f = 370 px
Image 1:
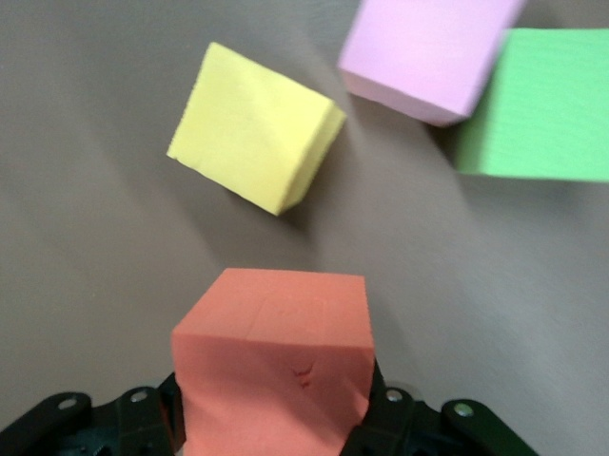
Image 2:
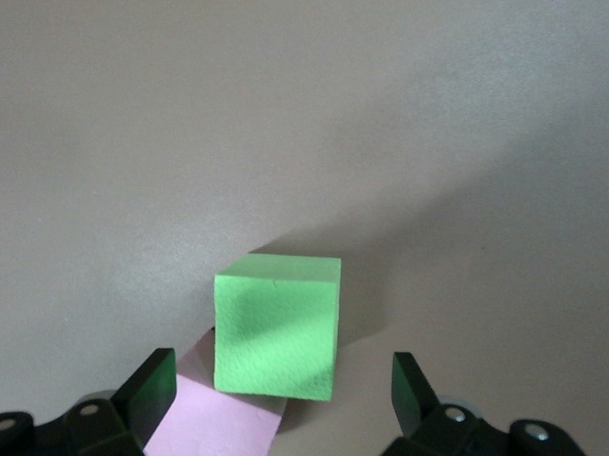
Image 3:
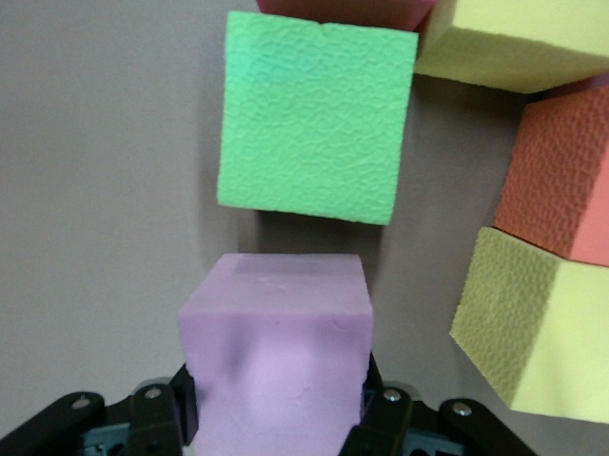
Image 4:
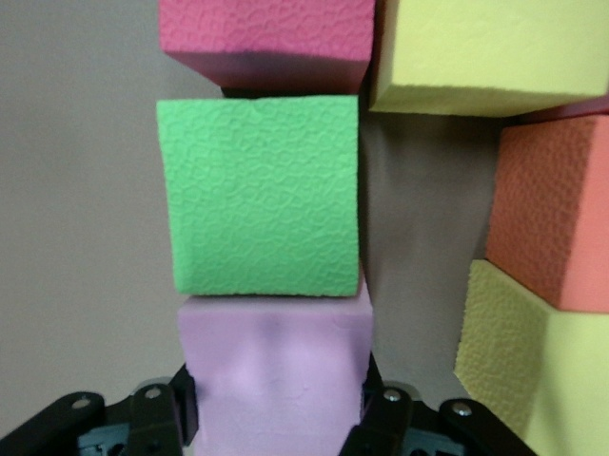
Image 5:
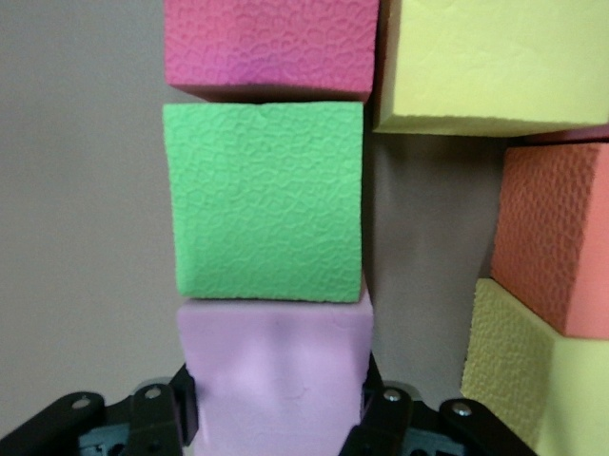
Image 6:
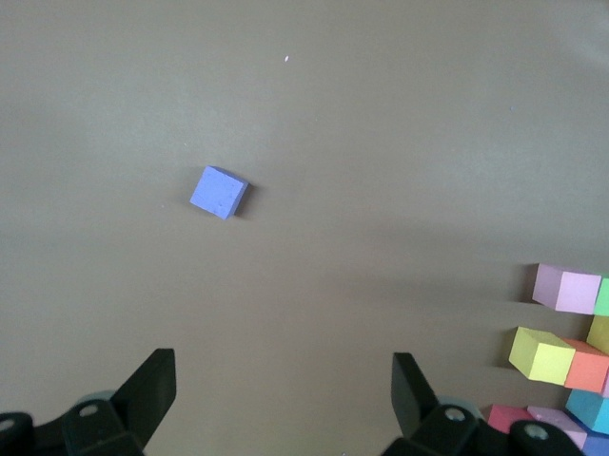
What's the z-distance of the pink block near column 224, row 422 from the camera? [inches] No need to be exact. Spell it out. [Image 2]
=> seven inches
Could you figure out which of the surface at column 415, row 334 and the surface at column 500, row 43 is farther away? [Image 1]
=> the surface at column 415, row 334
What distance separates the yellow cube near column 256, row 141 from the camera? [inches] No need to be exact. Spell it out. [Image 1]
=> seven inches
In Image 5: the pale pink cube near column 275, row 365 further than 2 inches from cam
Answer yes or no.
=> yes
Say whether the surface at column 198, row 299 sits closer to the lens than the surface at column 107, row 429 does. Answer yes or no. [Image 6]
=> no
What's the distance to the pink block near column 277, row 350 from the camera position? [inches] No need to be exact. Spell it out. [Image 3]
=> five inches
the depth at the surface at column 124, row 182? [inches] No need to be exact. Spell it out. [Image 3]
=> seven inches
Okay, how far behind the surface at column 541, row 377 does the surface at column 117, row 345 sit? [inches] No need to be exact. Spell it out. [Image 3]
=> three inches
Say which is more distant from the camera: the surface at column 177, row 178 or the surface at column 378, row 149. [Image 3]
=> the surface at column 177, row 178
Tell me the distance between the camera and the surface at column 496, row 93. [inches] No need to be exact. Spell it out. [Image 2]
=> eight inches
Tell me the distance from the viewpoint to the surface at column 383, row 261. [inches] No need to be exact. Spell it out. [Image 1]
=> nine inches
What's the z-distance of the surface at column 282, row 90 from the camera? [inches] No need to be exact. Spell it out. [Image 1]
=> seven inches
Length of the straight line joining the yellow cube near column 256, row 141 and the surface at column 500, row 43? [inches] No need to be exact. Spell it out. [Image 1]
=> four inches
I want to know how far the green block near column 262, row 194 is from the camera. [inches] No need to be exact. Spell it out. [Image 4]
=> four inches
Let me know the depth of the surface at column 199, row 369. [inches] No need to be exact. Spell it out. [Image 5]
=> five inches
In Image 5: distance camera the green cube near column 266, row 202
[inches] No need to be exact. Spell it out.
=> four inches
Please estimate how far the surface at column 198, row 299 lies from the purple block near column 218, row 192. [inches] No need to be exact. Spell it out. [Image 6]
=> eight inches
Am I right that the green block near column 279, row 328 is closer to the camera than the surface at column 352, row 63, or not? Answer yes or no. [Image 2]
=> yes
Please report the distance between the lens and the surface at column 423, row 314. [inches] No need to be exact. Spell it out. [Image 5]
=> seven inches
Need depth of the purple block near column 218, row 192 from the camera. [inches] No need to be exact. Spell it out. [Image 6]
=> twenty-one inches
